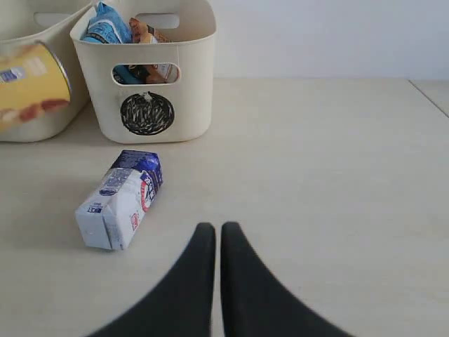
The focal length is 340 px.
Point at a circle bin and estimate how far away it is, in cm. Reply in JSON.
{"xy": [186, 98], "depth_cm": 44.1}
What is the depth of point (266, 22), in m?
0.607
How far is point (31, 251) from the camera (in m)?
0.330
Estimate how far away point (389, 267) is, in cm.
32.0
